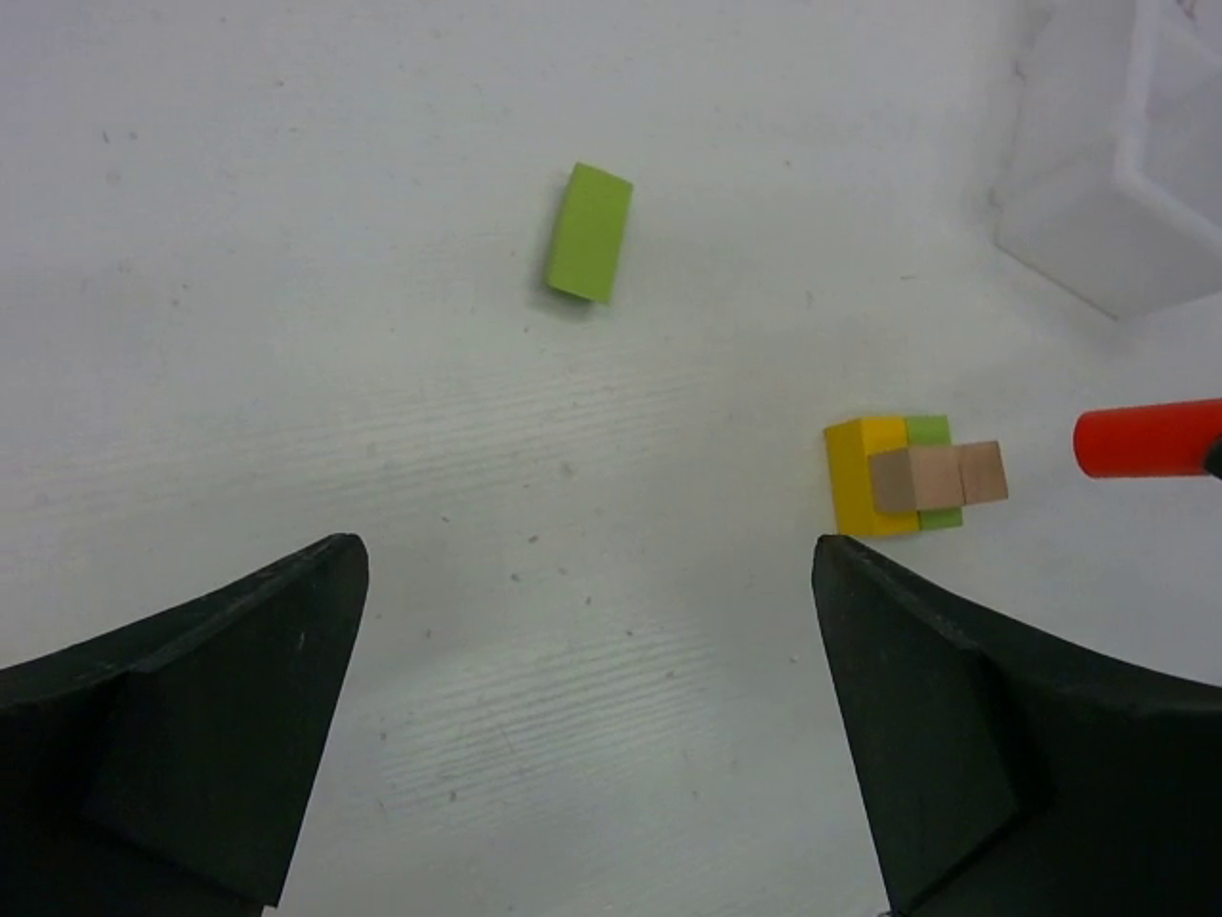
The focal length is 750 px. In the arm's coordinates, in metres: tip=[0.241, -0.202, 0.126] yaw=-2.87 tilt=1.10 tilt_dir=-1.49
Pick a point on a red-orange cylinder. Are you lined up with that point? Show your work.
Red-orange cylinder: at (1156, 440)
Spot straight below the gripper: (469, 607)
Offset right in the picture ≈ 0.197 m
Offset up in the picture ≈ 0.052 m
Picture right, in the arm's axes = (cos(yaw), sin(yaw)) = (cos(-2.87), sin(-2.87)) = (-0.963, -0.268)
Picture up, in the arm's axes = (-sin(yaw), cos(yaw)) = (0.268, -0.963)
Move = offset right × picture right + offset up × picture up = 0.197 × (-0.963, -0.268) + 0.052 × (0.268, -0.963) = (-0.176, -0.103) m
Target = tip + move = (0.241, -0.202) + (-0.176, -0.103) = (0.065, -0.305) m
Length of the move = √((-0.176)² + (-0.103)²) = 0.204 m
Lined up (within 0.02 m)? 0.204 ≥ 0.02, so no
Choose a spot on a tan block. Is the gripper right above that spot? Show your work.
Tan block: at (982, 469)
Spot straight below the gripper: (469, 607)
Offset right in the picture ≈ 0.196 m
Offset up in the picture ≈ 0.056 m
Picture right, in the arm's axes = (cos(yaw), sin(yaw)) = (cos(-2.87), sin(-2.87)) = (-0.963, -0.268)
Picture up, in the arm's axes = (-sin(yaw), cos(yaw)) = (0.268, -0.963)
Move = offset right × picture right + offset up × picture up = 0.196 × (-0.963, -0.268) + 0.056 × (0.268, -0.963) = (-0.174, -0.106) m
Target = tip + move = (0.241, -0.202) + (-0.174, -0.106) = (0.067, -0.308) m
Length of the move = √((-0.174)² + (-0.106)²) = 0.204 m
Lined up (within 0.02 m)? 0.204 ≥ 0.02, so no
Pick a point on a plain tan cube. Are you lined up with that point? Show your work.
Plain tan cube: at (913, 478)
Spot straight below the gripper: (469, 607)
Offset right in the picture ≈ 0.163 m
Offset up in the picture ≈ 0.051 m
Picture right, in the arm's axes = (cos(yaw), sin(yaw)) = (cos(-2.87), sin(-2.87)) = (-0.963, -0.268)
Picture up, in the arm's axes = (-sin(yaw), cos(yaw)) = (0.268, -0.963)
Move = offset right × picture right + offset up × picture up = 0.163 × (-0.963, -0.268) + 0.051 × (0.268, -0.963) = (-0.143, -0.093) m
Target = tip + move = (0.241, -0.202) + (-0.143, -0.093) = (0.098, -0.295) m
Length of the move = √((-0.143)² + (-0.093)²) = 0.171 m
Lined up (within 0.02 m)? 0.171 ≥ 0.02, so no
